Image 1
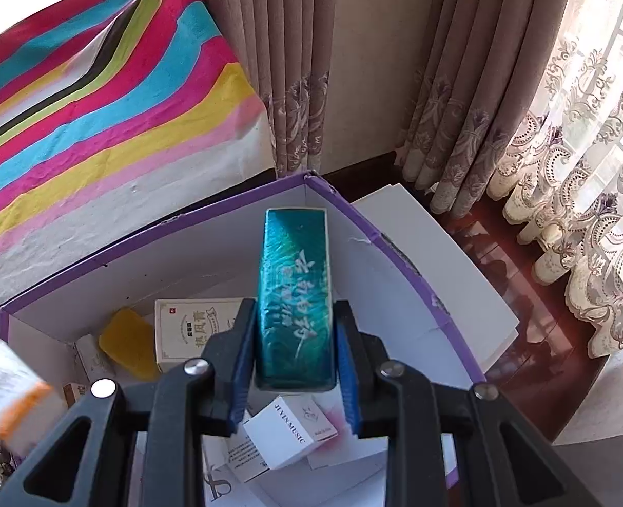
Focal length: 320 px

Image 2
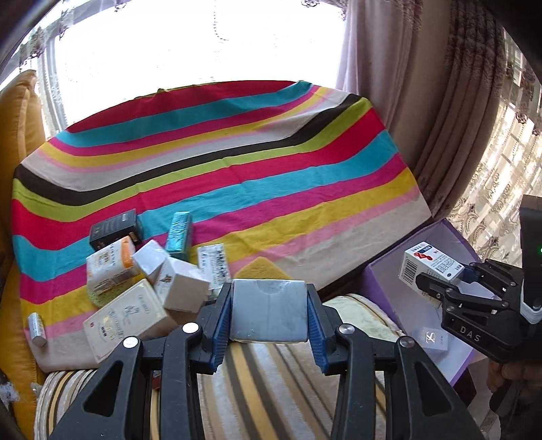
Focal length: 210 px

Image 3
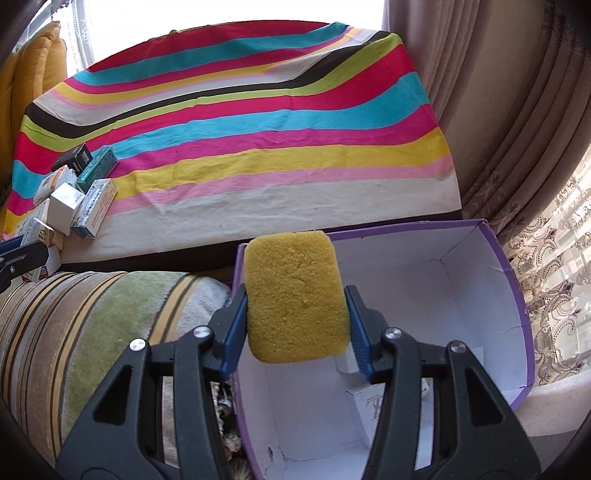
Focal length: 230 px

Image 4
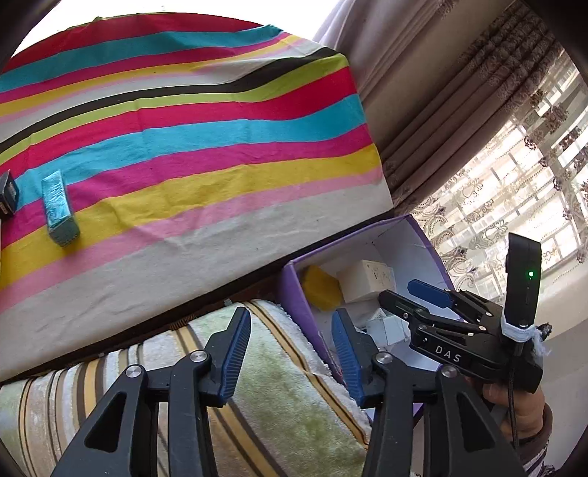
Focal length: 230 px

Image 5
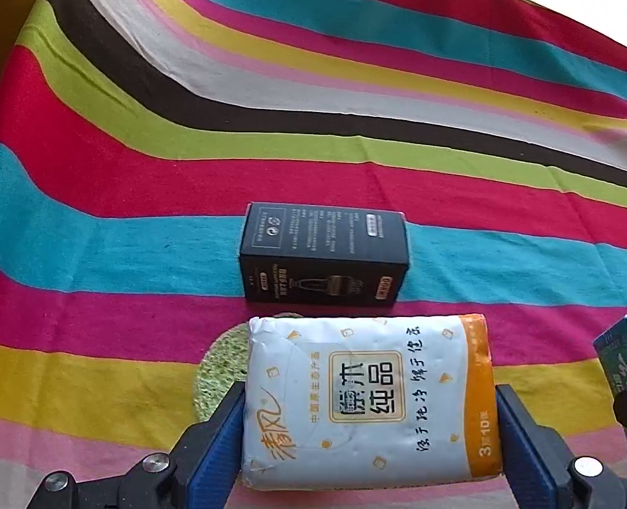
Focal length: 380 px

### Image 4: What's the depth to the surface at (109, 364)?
It's roughly 0.102 m from the lens.

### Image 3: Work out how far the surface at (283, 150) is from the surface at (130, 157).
approx 0.229 m

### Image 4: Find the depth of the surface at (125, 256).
Around 0.155 m.

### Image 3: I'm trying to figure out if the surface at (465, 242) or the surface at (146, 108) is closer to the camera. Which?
Looks like the surface at (465, 242).

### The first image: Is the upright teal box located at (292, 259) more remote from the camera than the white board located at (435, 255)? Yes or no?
No

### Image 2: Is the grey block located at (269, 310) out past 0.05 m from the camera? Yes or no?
Yes

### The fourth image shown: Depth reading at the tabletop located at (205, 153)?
The tabletop located at (205, 153) sits about 0.254 m away.

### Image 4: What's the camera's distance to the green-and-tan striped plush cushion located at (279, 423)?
0.096 m from the camera.

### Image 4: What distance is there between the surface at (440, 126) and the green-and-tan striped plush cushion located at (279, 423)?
Straight line: 1.016 m.

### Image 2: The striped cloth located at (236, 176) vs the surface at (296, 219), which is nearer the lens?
The closer one is the surface at (296, 219).

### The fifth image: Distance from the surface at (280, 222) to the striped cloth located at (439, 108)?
0.283 m or so.

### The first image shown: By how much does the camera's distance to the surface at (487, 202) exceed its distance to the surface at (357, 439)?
Approximately 0.733 m.

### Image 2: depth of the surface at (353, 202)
Looks like 0.359 m.

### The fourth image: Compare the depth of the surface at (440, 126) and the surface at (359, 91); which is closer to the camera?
The surface at (359, 91) is closest.

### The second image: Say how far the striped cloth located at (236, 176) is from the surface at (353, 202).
0.224 m or so.

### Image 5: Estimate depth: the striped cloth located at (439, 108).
Somewhere near 0.380 m.

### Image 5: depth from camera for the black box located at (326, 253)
Approximately 0.179 m.

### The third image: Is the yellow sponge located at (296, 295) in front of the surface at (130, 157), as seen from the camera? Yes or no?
Yes

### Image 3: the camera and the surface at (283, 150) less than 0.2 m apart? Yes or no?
No

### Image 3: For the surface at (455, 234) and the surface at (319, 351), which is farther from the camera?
The surface at (455, 234) is farther.

